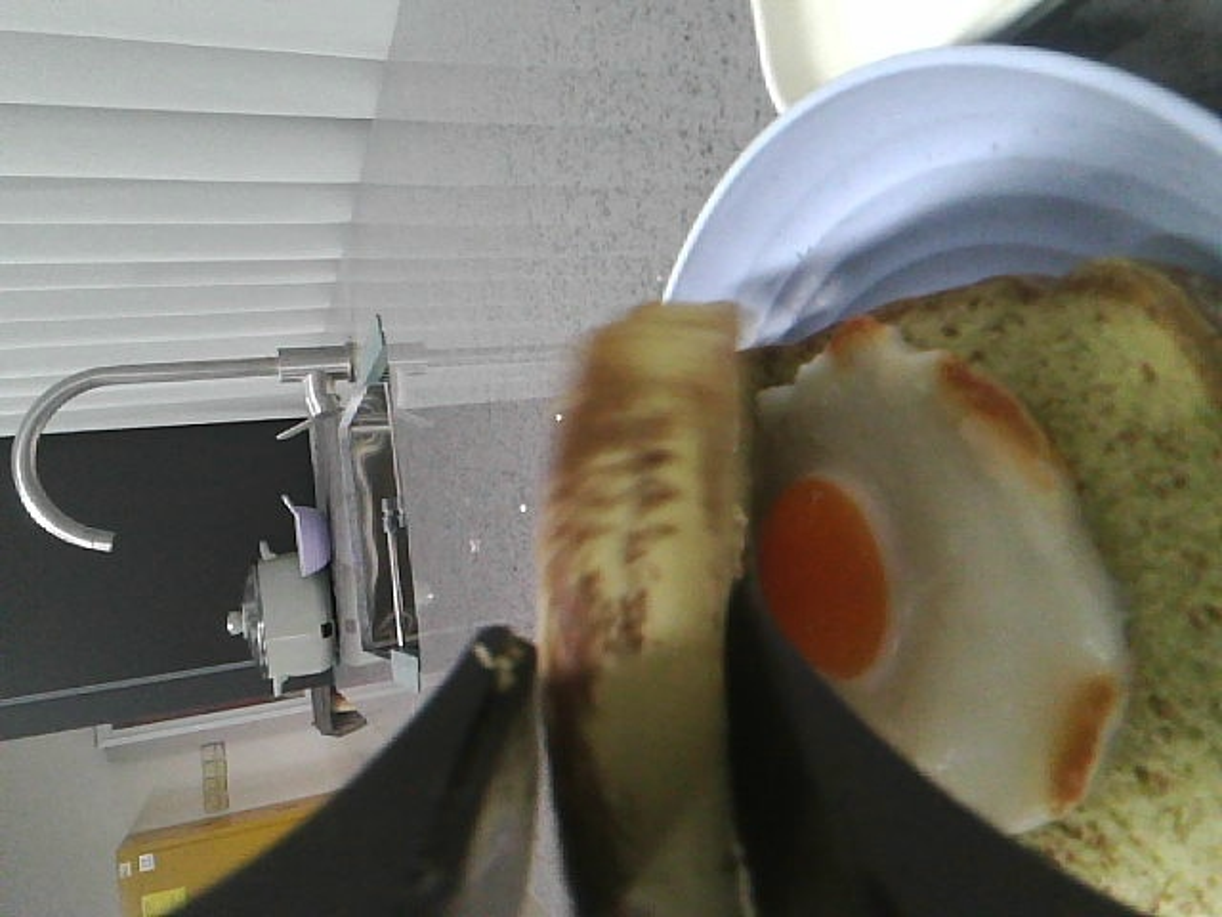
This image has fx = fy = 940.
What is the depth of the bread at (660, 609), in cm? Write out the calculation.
Physical span: about 2.2 cm
Edge pixels: (541, 608), (728, 610)
Apparent span = sqrt((728 - 541)^2 + (610 - 608)^2) = 187 px
Distance from the camera = focal length * physical span / apparent span = 940 * 2.2 / 187 = 11.1 cm
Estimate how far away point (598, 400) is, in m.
0.116
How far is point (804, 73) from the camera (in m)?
0.222
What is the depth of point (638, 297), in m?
0.345
